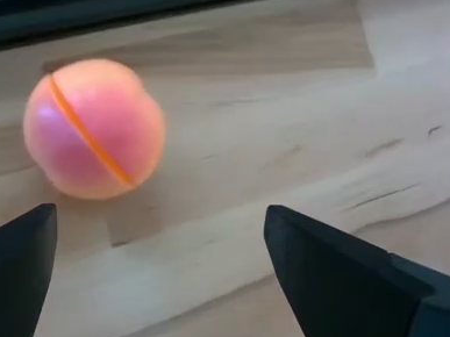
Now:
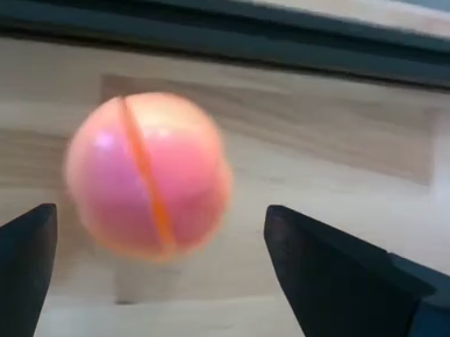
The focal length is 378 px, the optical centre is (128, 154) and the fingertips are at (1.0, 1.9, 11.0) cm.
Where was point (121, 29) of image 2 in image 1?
[40, 21]
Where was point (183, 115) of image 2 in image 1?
[98, 72]
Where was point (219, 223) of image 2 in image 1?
[156, 151]
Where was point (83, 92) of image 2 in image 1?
[28, 82]
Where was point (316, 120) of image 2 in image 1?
[244, 42]
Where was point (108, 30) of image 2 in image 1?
[30, 25]
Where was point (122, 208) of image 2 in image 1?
[73, 160]
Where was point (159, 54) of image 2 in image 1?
[88, 30]
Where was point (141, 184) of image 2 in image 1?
[81, 137]
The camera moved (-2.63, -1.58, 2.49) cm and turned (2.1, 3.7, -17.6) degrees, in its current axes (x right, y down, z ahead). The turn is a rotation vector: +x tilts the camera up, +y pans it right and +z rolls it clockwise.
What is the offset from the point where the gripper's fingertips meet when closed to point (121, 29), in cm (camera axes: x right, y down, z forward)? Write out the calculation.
Match in image 1: (40, 21)
Lens distortion: small
Without the rotation = (40, 21) rotated by (-2.1, -3.7, 17.6) degrees = (58, 11)
Parallax in x = 58 - 121 = -63 px
Pixels from centre = 58 - 128 = -70 px
Depth = (focal length × move right - pixels from centre × move ahead) / parallax = (378 × (-2.63) - (-70) × 2.49) / (-63) = (-994.14 - (-174.3)) / (-63) = -819.84 / (-63) = 13.0 cm
Right of the camera = (x - centre x) × depth / focal length = (121 - 128) × 13.0 / 378 = -0.2 cm
Down from the camera = (y - centre y) × depth / focal length = (29 - 154) × 13.0 / 378 = -4.3 cm
Offset = (right, down, depth) - fingertips = (-0.2, -4.3, 13.0) - (1.0, 1.9, 11.0) = (-1.2, -6.2, 2.0) cm
Between the fingers? no
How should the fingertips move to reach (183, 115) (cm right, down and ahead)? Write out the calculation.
Match in image 1: (98, 72)
Lens distortion: small
Without the rotation = (98, 72) rotated by (-2.1, -3.7, 17.6) degrees = (98, 77)
Parallax in x = 98 - 183 = -85 px
Pixels from centre = 98 - 128 = -30 px
Depth = (focal length × move right - pixels from centre × move ahead) / parallax = (378 × (-2.63) - (-30) × 2.49) / (-85) = (-994.14 - (-74.7)) / (-85) = -919.44 / (-85) = 10.8 cm
Right of the camera = (x - centre x) × depth / focal length = (183 - 128) × 10.8 / 378 = 1.6 cm
Down from the camera = (y - centre y) × depth / focal length = (115 - 154) × 10.8 / 378 = -1.1 cm
Offset = (right, down, depth) - fingertips = (1.6, -1.1, 10.8) - (1.0, 1.9, 11.0) = (0.6, -3.0, -0.2) cm
Between the fingers? no
